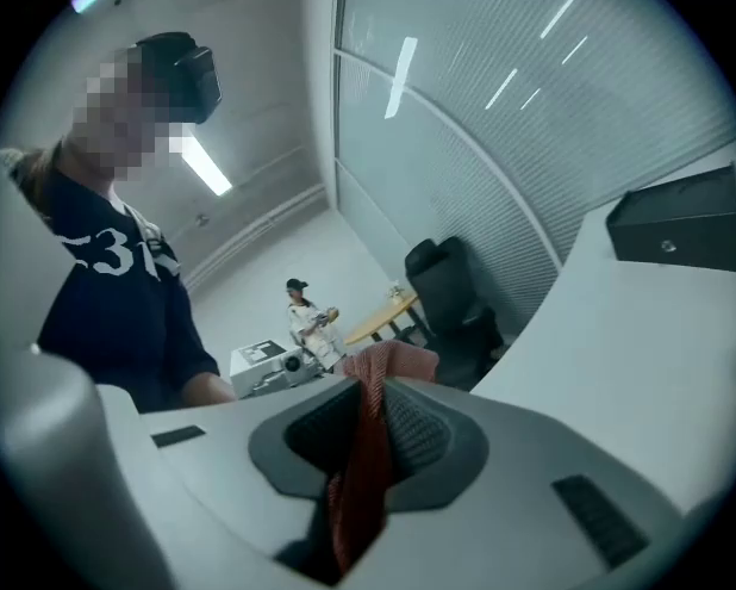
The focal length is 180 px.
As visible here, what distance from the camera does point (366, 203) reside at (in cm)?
179.8

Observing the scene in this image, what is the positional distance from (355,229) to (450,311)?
2012 mm

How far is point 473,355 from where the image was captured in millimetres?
807

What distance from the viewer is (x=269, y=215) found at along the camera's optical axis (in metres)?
2.417

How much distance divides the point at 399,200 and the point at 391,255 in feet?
2.812

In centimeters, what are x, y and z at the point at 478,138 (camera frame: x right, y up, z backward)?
(46.9, 66.3, -54.3)

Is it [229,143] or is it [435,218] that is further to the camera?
[229,143]

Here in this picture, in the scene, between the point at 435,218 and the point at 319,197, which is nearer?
the point at 435,218

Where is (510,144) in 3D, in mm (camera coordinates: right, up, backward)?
(549, 575, -454)

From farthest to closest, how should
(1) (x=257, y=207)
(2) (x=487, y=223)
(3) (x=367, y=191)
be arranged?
(1) (x=257, y=207) > (3) (x=367, y=191) > (2) (x=487, y=223)

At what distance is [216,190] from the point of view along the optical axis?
1498 millimetres

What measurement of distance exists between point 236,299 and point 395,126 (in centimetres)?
314.9

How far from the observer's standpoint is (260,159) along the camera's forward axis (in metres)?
2.161

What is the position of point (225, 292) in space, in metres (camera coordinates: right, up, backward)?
(-2.431, 0.025, -2.631)

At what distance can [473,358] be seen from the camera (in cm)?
79.7

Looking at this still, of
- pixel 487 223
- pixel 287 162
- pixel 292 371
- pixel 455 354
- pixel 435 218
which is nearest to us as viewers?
pixel 292 371

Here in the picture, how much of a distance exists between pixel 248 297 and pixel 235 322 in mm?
485

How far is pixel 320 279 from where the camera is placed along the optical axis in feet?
8.835

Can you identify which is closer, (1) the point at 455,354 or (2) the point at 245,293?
(1) the point at 455,354

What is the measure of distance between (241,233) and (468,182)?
3057 mm

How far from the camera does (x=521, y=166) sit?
1.569ft

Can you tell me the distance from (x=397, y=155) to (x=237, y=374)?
1.350 m

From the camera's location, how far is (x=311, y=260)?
2.721 m
